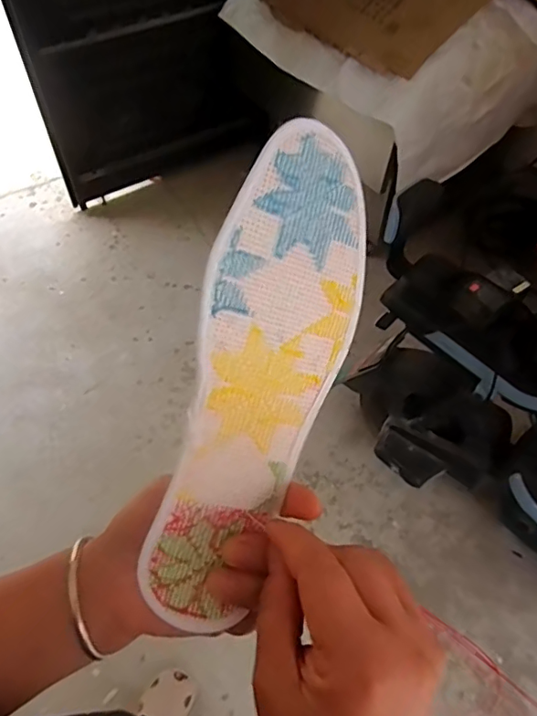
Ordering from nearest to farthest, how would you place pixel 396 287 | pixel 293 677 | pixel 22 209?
pixel 293 677 → pixel 396 287 → pixel 22 209

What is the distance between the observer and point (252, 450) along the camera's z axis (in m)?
0.259

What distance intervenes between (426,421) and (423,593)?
0.457 meters

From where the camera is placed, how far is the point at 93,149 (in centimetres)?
195.8

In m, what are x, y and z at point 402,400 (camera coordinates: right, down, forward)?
(0.346, 0.110, 1.334)

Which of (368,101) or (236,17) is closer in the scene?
(368,101)

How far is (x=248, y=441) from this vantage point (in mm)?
257

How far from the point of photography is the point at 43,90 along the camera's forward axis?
1.752m

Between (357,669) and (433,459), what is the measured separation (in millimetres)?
1164

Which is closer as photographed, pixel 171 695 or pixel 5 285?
pixel 171 695

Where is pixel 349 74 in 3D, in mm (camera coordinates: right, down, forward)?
(239, -839, 1525)

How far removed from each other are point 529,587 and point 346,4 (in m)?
1.751

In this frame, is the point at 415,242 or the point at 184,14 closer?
the point at 184,14

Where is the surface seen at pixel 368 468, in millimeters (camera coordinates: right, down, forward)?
(295, 327, 1519)

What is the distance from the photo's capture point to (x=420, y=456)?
4.239 ft

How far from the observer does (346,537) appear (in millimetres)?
1399

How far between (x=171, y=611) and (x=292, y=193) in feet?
0.702

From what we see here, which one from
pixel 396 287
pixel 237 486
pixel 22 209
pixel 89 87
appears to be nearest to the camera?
pixel 237 486

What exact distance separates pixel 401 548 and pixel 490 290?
0.751 metres

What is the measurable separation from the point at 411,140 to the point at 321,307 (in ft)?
4.739

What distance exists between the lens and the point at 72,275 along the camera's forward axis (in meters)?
1.893

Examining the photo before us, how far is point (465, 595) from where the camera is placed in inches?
52.76

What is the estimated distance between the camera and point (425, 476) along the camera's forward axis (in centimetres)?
127.6
